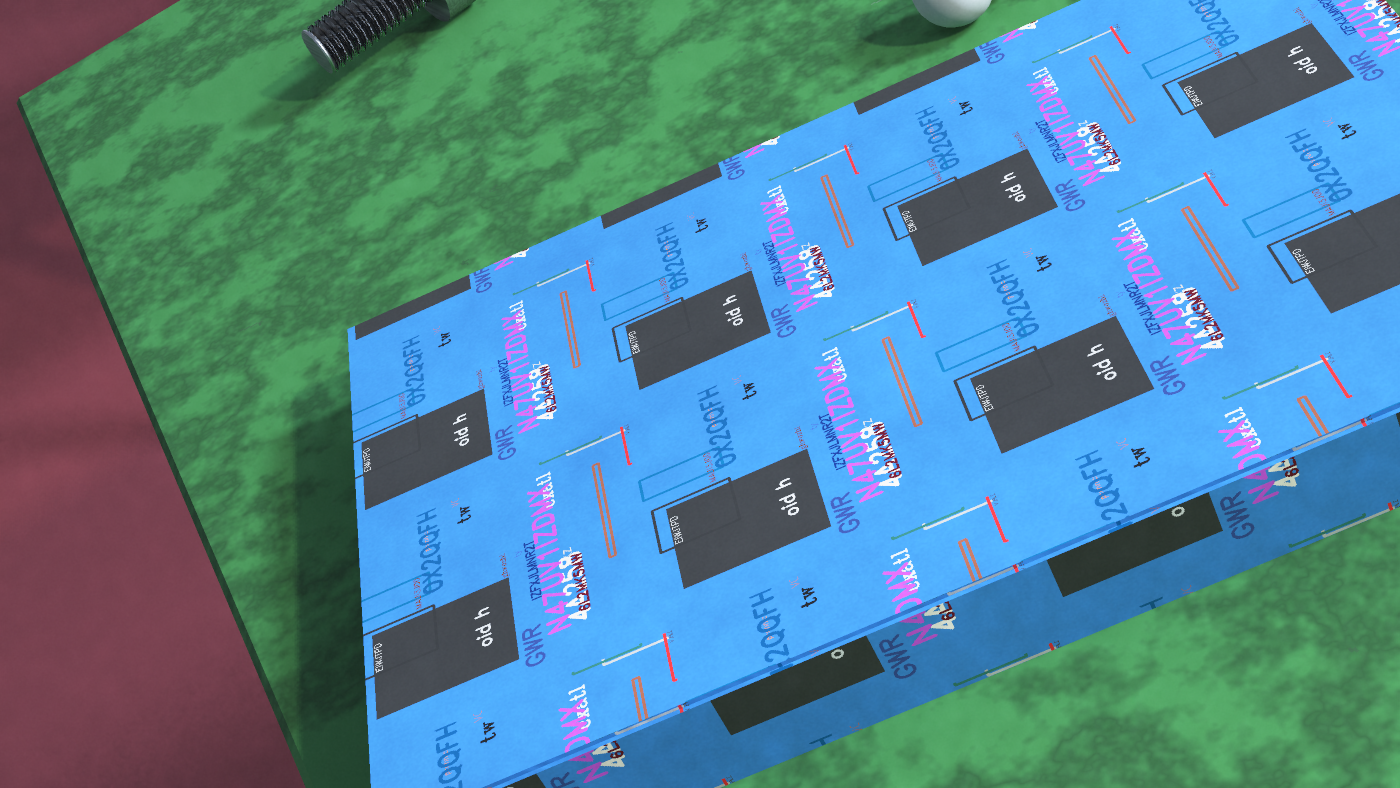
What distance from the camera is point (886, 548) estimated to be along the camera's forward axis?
16.58 inches

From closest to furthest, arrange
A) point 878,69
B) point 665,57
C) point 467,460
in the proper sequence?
1. point 467,460
2. point 878,69
3. point 665,57

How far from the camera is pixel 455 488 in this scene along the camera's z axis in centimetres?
48.7

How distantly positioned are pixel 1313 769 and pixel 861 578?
86 millimetres

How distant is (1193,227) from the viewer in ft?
1.487

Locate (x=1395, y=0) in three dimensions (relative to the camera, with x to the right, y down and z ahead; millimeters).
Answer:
(155, -88, 519)

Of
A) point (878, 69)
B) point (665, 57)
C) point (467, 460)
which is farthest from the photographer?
point (665, 57)

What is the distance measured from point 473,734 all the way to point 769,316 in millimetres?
113

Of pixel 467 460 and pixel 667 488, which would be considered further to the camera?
pixel 467 460

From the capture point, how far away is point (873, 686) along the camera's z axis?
0.416 metres

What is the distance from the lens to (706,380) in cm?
48.0

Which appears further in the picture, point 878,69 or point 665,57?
point 665,57

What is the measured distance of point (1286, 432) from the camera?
40.2 cm

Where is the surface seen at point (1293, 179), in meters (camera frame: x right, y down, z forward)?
(0.115, -0.042, 0.452)

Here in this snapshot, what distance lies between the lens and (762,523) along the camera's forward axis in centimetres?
44.0

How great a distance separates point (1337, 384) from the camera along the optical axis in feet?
1.332

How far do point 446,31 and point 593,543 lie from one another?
0.927 feet

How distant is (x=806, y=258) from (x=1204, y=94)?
90 millimetres

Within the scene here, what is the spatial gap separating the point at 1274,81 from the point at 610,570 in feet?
0.557

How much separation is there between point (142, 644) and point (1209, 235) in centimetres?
129.1

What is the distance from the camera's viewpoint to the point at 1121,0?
522mm

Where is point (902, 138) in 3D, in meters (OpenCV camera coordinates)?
(0.045, -0.057, 0.516)
